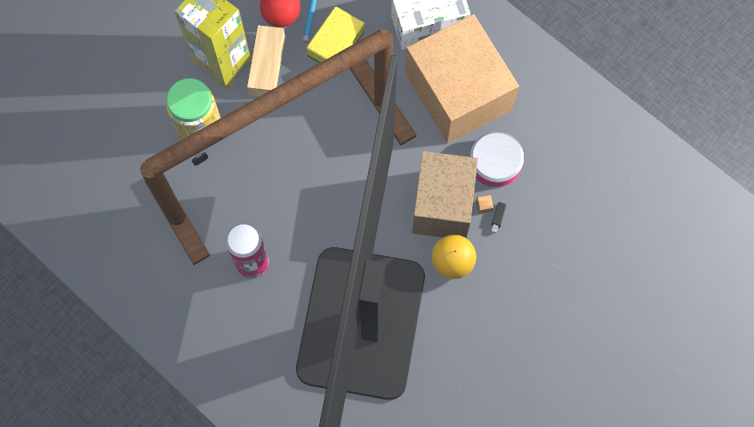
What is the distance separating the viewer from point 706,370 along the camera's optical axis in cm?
177.8

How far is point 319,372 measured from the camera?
5.793 ft

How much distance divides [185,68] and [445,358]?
641mm

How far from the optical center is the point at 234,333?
5.884 feet

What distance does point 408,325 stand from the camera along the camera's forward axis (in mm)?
1788

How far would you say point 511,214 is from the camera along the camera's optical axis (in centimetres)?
185.1

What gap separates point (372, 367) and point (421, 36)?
0.548 meters

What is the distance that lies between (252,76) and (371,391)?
54.3 cm

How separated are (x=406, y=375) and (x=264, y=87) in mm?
516

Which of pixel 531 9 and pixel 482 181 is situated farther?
pixel 531 9

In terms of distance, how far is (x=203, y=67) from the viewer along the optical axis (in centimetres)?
190.0

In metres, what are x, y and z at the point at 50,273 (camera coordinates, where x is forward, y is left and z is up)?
(2.689, 0.755, -0.139)

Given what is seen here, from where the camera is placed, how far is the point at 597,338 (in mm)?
1792

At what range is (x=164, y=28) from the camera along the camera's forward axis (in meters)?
1.946

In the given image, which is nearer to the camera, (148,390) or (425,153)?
(425,153)

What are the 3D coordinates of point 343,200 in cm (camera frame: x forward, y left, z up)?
(185.8, 5.3, 2.1)

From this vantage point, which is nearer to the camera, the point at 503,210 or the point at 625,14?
the point at 503,210
